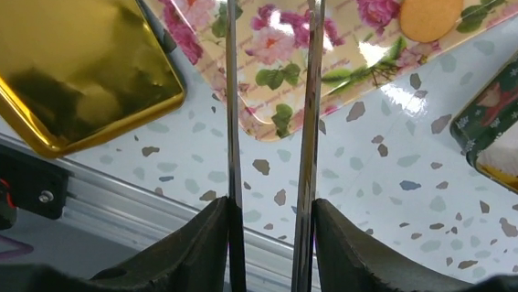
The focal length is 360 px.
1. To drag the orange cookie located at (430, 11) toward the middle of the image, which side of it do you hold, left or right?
left
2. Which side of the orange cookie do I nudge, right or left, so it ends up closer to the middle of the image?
right
